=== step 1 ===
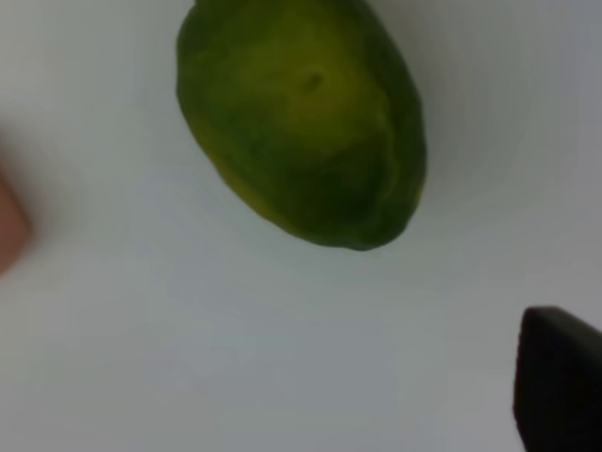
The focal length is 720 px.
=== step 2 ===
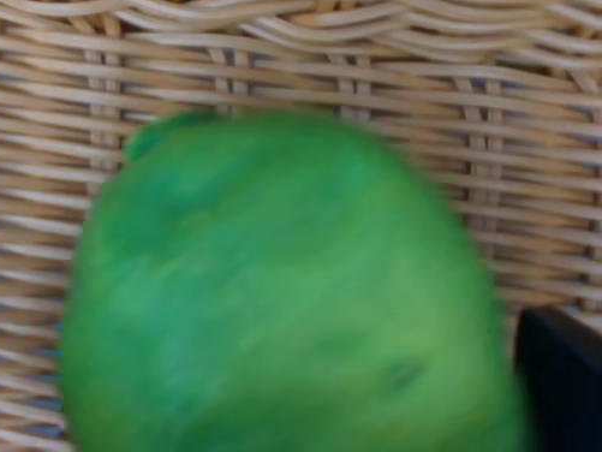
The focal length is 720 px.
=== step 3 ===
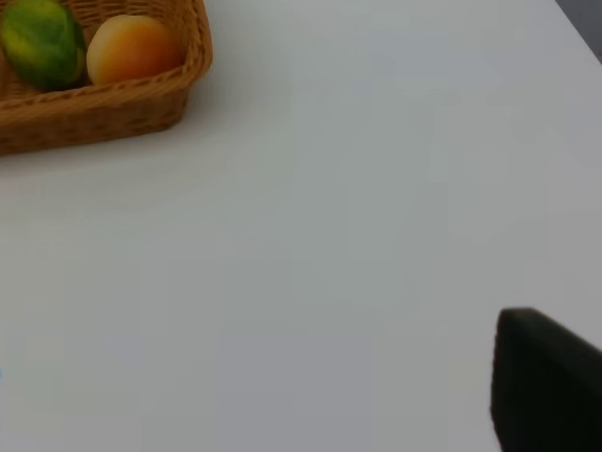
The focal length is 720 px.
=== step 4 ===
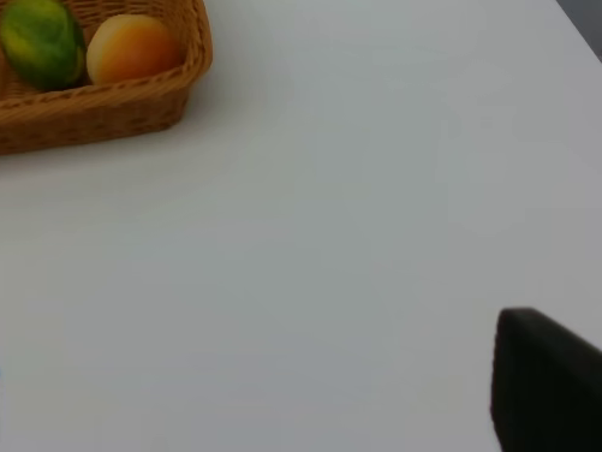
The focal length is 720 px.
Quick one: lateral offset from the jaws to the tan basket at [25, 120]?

0.133 m to the left

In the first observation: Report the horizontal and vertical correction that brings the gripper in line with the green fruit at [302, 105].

0.018 m to the right, then 0.019 m up

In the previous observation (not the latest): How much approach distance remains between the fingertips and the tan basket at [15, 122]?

0.372 m

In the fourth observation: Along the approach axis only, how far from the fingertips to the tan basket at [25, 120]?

0.371 m

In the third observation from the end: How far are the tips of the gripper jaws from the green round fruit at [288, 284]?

0.031 m

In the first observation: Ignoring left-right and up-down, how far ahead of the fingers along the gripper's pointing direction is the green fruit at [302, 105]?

0.078 m

